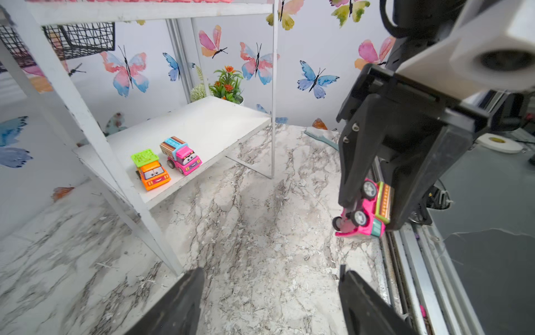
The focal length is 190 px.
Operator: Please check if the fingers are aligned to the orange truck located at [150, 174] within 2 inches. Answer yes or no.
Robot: No.
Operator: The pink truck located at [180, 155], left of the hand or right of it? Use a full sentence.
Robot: With the gripper as reference, the pink truck located at [180, 155] sits to the left.
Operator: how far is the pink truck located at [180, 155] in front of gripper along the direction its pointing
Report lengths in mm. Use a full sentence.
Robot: The approach-axis offset between the TCP and the pink truck located at [180, 155] is 166 millimetres.
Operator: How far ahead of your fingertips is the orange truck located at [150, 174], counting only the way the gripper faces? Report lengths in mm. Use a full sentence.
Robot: Along where the gripper points, the separation between its tips and the orange truck located at [150, 174] is 142 millimetres.
